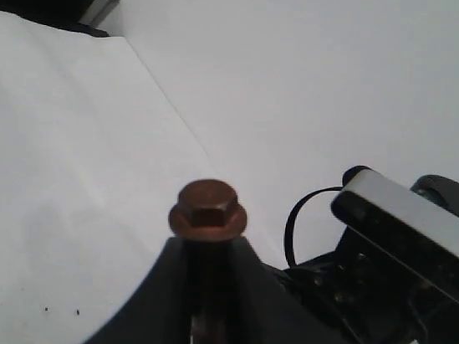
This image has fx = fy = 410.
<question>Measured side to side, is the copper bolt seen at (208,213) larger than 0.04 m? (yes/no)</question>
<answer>no</answer>
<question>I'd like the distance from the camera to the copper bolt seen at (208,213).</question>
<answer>~10.0 cm</answer>
